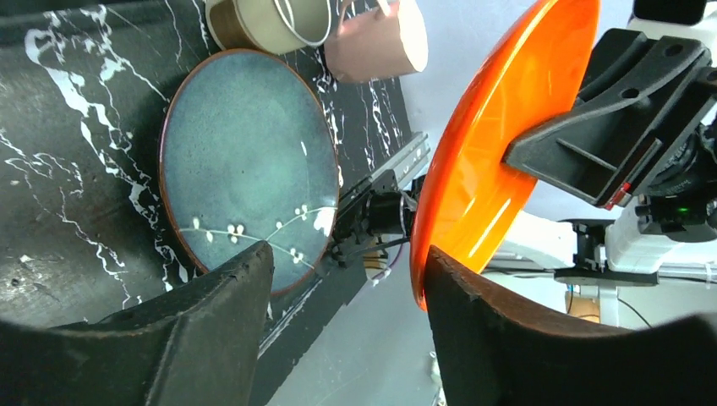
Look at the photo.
**Question:** The pink mug at (377,46): left or right of the hand?
Options: right | left
**Answer:** right

**Question:** How far in front of the tool tip does the pink mug at (377,46) sit along the gripper's axis, ignoring sideways offset?
Options: 1.450 meters | 0.679 meters | 0.318 meters | 3.094 meters
**Answer:** 0.318 meters

**Question:** left or right for the orange bowl at (523,88)
Options: left | right
**Answer:** right

**Question:** What depth does the camera see the orange bowl at (523,88) at?
Options: 0.175 meters | 0.285 meters | 0.107 meters
**Answer:** 0.175 meters

